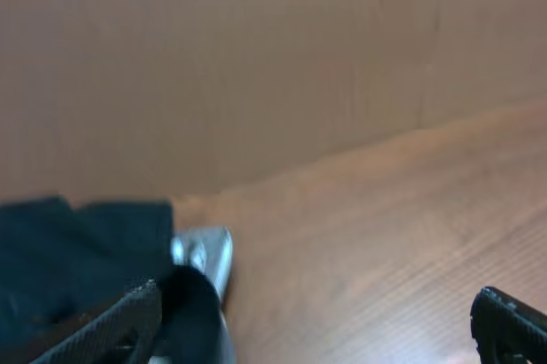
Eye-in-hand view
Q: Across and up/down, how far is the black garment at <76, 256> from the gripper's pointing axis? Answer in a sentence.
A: The sideways and vertical offset from the gripper's axis to the black garment at <76, 256> is 22.1 centimeters left and 11.8 centimeters down.
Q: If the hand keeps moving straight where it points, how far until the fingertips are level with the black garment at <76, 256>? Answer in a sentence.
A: The approach depth from the fingertips to the black garment at <76, 256> is about 16.5 centimeters.
